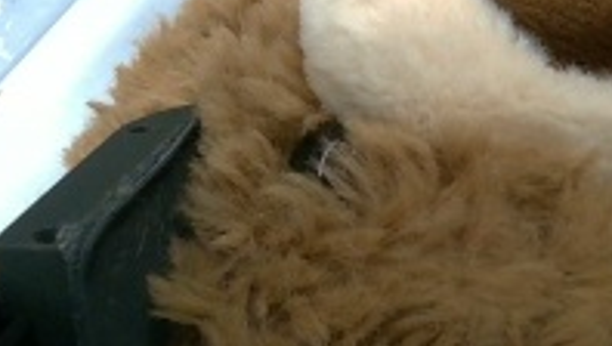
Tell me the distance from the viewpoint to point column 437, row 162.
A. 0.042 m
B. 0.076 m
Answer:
B
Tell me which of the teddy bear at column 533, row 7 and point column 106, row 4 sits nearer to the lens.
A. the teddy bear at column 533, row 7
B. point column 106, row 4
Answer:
A
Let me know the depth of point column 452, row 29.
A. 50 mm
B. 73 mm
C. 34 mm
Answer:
B
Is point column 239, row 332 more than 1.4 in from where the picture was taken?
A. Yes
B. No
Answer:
A
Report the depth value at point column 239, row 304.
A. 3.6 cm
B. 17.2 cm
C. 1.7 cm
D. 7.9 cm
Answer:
D
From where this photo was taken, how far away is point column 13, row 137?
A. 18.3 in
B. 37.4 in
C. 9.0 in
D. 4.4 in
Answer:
C
